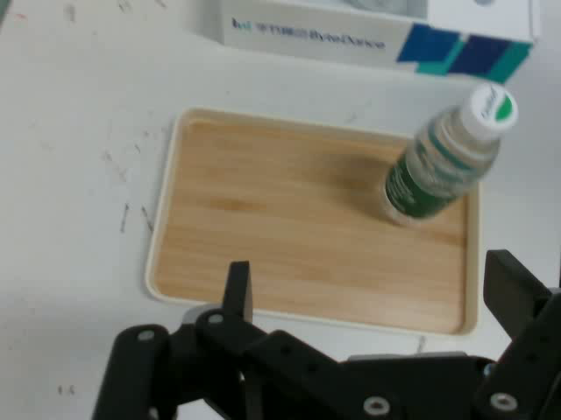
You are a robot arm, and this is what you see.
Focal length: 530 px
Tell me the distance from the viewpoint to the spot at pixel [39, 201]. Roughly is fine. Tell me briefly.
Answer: Along the camera's viewing axis, the spot at pixel [39, 201] is 0.49m out.
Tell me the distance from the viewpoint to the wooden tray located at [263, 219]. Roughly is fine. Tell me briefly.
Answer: Along the camera's viewing axis, the wooden tray located at [263, 219] is 0.50m out.
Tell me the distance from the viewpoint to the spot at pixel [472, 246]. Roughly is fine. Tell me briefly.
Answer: Along the camera's viewing axis, the spot at pixel [472, 246] is 0.51m out.
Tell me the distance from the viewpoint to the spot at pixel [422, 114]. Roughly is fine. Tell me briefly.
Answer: Along the camera's viewing axis, the spot at pixel [422, 114] is 0.55m out.
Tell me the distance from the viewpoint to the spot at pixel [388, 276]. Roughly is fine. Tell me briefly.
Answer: Along the camera's viewing axis, the spot at pixel [388, 276] is 0.50m out.
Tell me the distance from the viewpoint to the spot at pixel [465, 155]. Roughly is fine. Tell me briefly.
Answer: Along the camera's viewing axis, the spot at pixel [465, 155] is 0.39m out.
